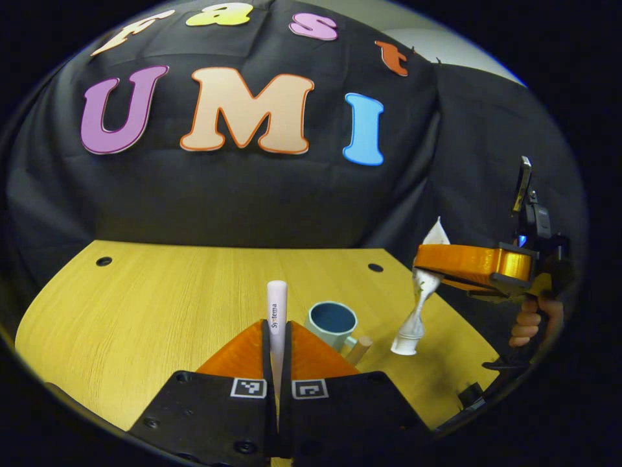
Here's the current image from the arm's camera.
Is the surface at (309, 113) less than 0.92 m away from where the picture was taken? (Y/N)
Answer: Y
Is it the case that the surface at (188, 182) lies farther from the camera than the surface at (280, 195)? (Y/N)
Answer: N
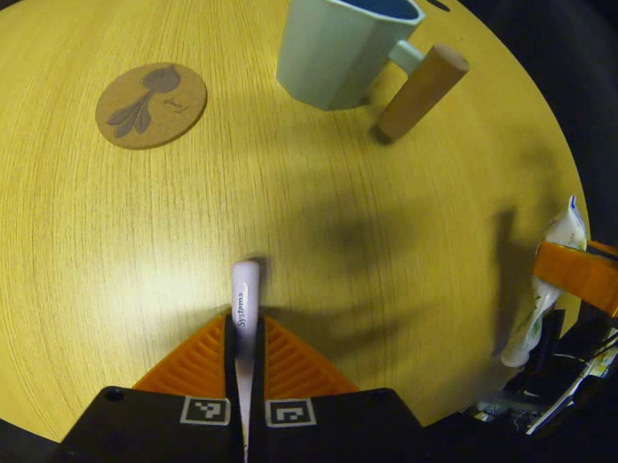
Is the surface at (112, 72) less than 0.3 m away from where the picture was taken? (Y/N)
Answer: Y
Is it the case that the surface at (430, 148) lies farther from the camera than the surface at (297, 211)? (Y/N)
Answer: Y
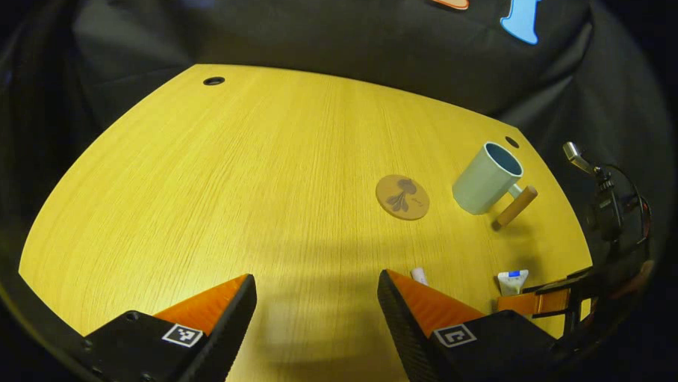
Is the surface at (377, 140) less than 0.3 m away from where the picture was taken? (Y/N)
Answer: N
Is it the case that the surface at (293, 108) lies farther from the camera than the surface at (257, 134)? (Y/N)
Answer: Y
